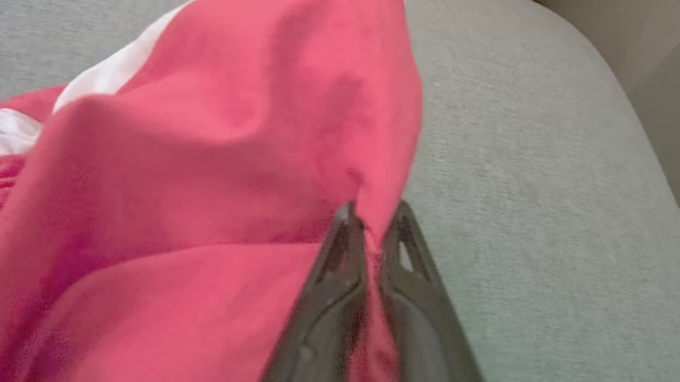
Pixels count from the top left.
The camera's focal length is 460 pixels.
Figure out the depth difference between point 458,123 and the closer point 484,266
=> Point 458,123 sits 0.044 metres further back.
How much distance separates the camera from point 37,57?
=> Somewhere near 0.206 metres.
How much is the distance from point 37,57 to point 640,259?
=> That's roughly 0.305 metres.
Estimate the camera's range to point 494,61.
=> 0.295 metres or so.
Range to point 640,259?
=> Depth: 0.229 metres.
Can you estimate how far point 458,123 is from point 484,266?
=> It comes to 0.084 metres.
From where this photo was taken, how far away is point 96,14?
=> 0.228 metres, roughly.
is point 576,263 closer than 0.4 metres to the camera
Reply YES or NO.
=> YES
